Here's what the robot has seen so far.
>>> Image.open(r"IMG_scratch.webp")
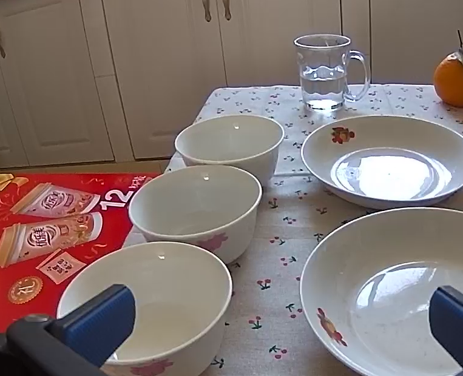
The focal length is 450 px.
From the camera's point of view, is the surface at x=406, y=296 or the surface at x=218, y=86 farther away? The surface at x=218, y=86
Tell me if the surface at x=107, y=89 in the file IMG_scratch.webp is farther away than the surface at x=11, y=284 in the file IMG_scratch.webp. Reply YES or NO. YES
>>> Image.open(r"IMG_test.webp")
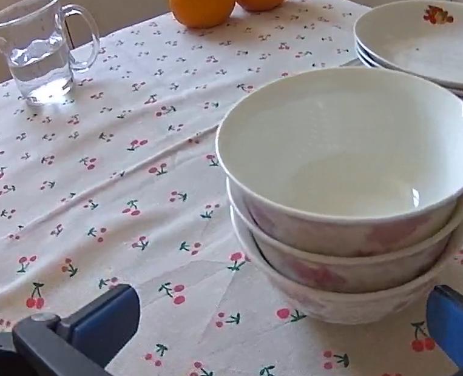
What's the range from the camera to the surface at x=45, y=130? About 15.8 inches
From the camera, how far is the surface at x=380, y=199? About 8.4 inches
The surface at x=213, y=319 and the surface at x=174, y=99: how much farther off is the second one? About 6.8 inches
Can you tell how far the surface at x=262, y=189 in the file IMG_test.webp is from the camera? About 8.1 inches
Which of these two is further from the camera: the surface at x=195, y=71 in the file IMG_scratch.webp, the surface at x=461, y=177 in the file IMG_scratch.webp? The surface at x=195, y=71 in the file IMG_scratch.webp
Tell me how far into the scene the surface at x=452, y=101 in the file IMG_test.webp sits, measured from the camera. About 7.3 inches
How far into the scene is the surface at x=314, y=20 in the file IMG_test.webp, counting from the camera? About 19.8 inches
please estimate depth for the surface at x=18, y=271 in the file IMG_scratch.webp About 17.3 inches
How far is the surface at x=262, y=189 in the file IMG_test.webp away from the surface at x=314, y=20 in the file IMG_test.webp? About 14.4 inches
